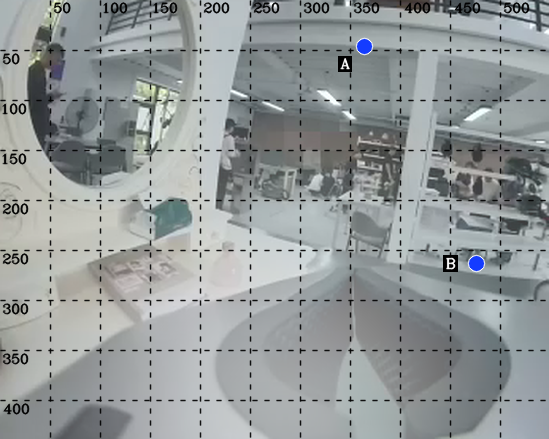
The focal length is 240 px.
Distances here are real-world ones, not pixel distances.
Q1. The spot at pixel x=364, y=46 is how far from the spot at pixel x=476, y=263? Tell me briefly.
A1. Straight line: 3.23 metres.

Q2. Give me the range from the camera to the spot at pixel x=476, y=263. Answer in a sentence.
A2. That's 2.61 metres.

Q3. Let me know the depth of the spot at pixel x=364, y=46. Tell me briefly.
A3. 1.95 metres.

